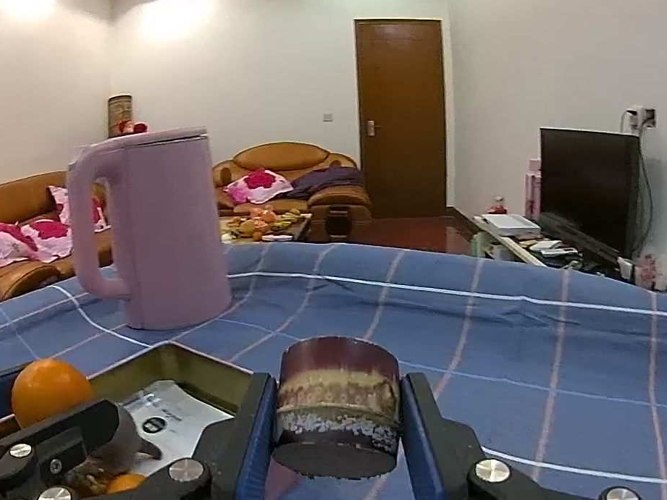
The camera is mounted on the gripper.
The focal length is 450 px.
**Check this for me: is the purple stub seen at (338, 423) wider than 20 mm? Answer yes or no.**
yes

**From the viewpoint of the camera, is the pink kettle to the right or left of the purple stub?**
left

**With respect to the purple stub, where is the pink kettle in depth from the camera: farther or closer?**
farther

